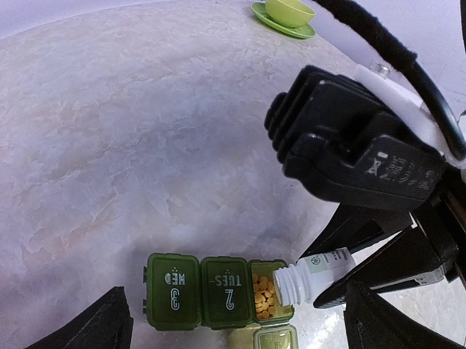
Along the gripper's pointing direction, the white bottle lies ahead of the fingertips by one inch.
